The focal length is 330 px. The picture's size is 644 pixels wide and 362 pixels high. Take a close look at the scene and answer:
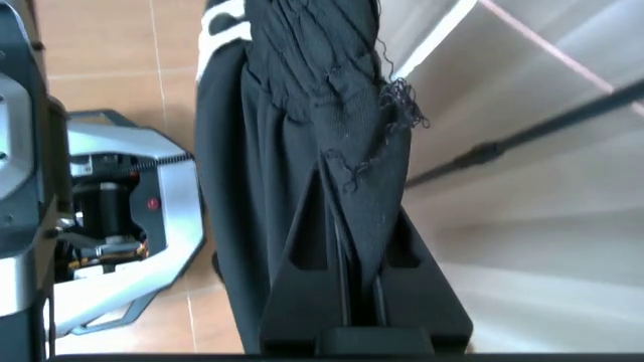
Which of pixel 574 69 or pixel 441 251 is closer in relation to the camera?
pixel 574 69

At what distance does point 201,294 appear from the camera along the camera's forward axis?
1.13m

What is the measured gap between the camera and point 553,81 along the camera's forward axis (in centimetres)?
61.3

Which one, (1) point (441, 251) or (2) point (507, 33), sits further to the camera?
(1) point (441, 251)

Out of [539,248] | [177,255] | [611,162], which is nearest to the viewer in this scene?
[611,162]

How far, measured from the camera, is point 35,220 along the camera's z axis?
33.7 centimetres

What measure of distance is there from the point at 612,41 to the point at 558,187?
279 mm

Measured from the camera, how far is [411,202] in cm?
114.5

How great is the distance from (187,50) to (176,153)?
0.57 m

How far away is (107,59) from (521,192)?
142.0 cm

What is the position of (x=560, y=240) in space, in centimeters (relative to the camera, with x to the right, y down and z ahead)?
(49.8, 11.8, 64.9)

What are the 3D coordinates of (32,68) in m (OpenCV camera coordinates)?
(-0.329, -0.132, 0.365)

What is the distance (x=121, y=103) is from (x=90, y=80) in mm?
134

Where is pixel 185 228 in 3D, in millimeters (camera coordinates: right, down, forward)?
(-379, 130, 918)

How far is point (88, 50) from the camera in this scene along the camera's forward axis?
1173mm

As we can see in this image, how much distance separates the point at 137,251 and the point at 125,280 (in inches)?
5.53

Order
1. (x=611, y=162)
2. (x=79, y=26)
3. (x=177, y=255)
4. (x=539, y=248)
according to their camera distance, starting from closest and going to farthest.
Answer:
1. (x=611, y=162)
2. (x=539, y=248)
3. (x=177, y=255)
4. (x=79, y=26)

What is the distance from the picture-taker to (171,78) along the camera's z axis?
1.24 metres

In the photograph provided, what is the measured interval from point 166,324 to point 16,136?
0.95 meters

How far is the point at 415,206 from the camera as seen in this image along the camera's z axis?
1.14m

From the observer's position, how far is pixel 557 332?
2.201 feet

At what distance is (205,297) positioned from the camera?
1134 millimetres

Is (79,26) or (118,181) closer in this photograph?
(118,181)
